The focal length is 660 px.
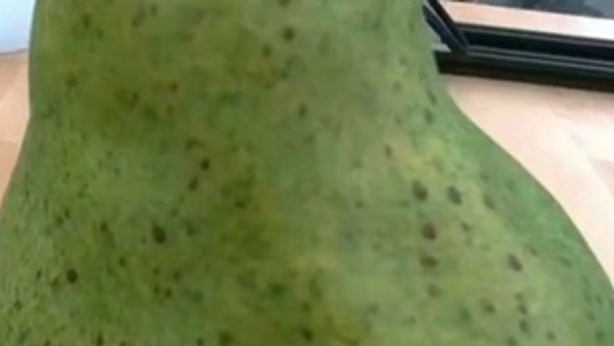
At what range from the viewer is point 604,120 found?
0.562 metres

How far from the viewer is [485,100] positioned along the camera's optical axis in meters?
0.560

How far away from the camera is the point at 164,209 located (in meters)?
0.061

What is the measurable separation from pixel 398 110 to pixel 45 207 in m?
0.037

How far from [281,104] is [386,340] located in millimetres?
23

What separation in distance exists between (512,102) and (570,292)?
51.8 centimetres

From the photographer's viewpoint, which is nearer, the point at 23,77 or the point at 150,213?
the point at 150,213

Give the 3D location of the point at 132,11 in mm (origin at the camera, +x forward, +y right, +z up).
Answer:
(60, -17, 15)

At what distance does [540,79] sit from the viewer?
599 millimetres

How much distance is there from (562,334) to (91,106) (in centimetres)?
4.9

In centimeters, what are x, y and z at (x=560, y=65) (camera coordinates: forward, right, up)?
(59.8, 20.8, 9.0)

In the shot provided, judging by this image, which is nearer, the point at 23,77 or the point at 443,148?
the point at 443,148

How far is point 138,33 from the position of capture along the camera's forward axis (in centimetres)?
6.0

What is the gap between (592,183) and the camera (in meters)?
0.481

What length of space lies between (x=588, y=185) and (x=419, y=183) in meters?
0.450

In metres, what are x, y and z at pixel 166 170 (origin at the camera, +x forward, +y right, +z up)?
(0.061, -0.013, 0.000)

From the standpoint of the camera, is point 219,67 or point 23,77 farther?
point 23,77

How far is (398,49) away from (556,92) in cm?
56.5

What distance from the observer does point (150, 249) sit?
6.1 centimetres

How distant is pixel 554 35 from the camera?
0.651 meters

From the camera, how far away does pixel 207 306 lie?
61 mm
